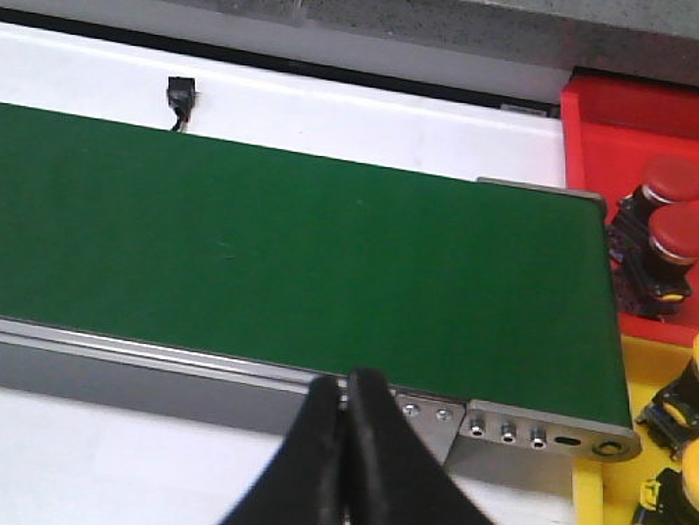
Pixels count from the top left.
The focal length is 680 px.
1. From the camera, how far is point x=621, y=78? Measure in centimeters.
The distance from the camera to point x=621, y=78 comes out to 53.7 centimetres.
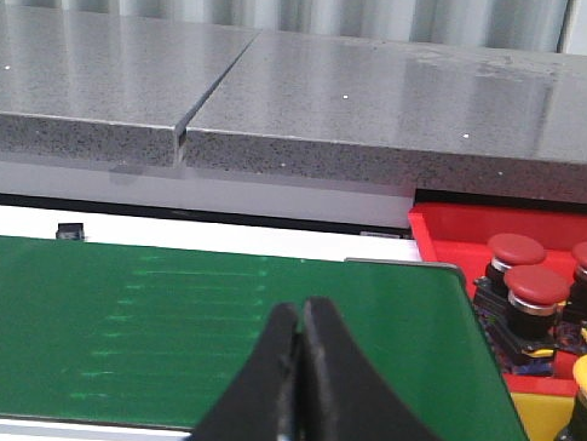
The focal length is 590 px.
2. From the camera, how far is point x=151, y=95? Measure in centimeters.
The distance from the camera to point x=151, y=95 comes out to 61.1 centimetres.
